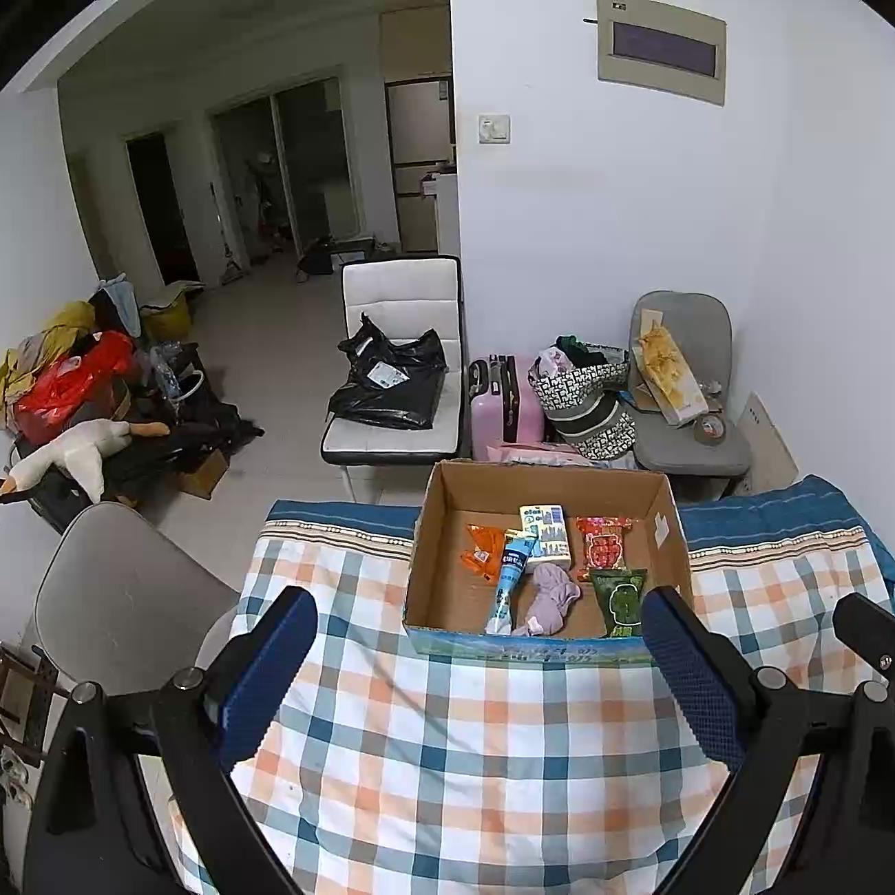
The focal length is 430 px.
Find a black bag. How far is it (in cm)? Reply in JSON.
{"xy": [398, 379], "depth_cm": 128.5}
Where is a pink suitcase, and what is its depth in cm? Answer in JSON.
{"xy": [508, 407], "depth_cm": 123.1}
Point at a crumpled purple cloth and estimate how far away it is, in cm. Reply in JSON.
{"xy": [553, 596], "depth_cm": 50.7}
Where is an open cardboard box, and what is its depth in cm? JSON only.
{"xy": [446, 544], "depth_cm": 60.7}
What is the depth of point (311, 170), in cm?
294.8
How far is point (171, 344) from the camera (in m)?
1.719
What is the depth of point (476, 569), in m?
0.548
